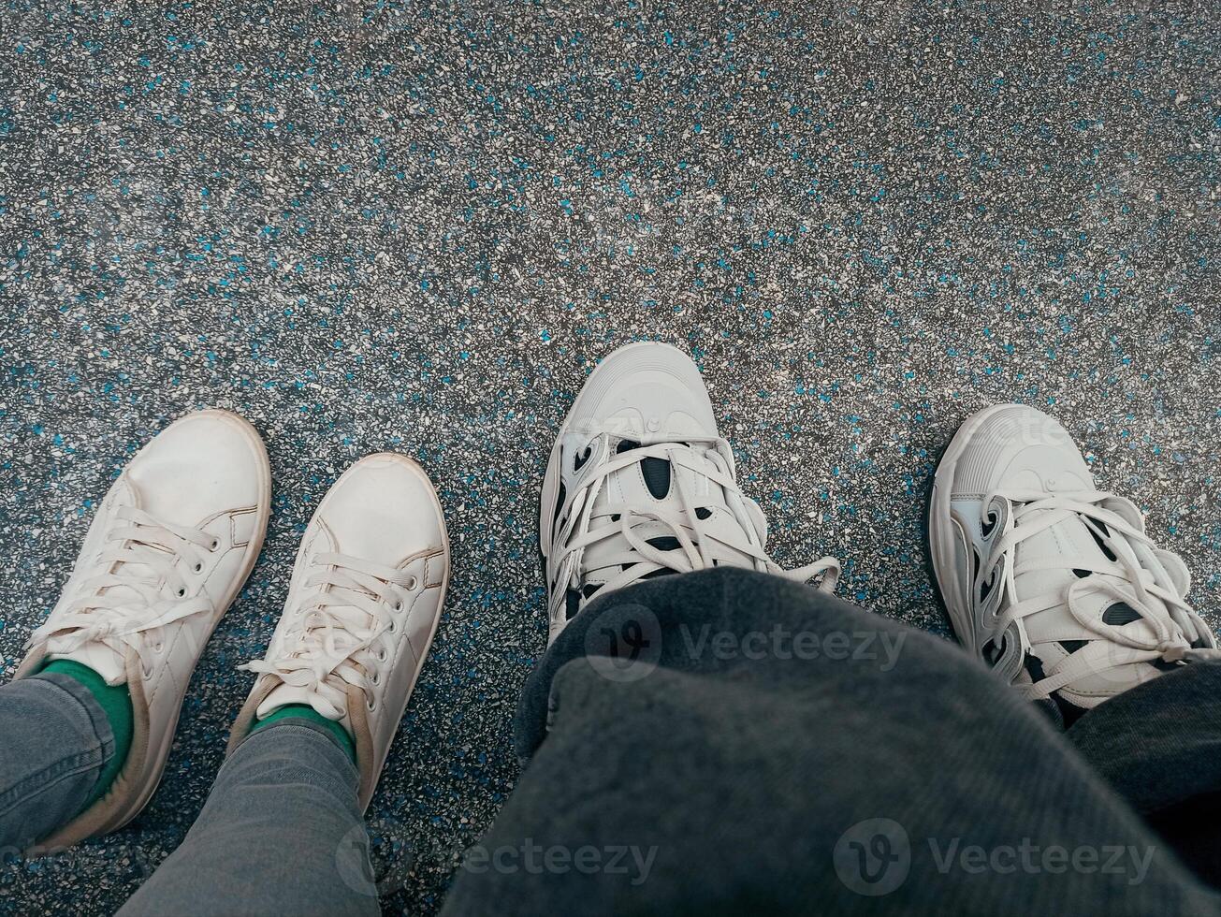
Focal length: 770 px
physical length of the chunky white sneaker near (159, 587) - 24.0 cm
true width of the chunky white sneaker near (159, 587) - 8.1 cm
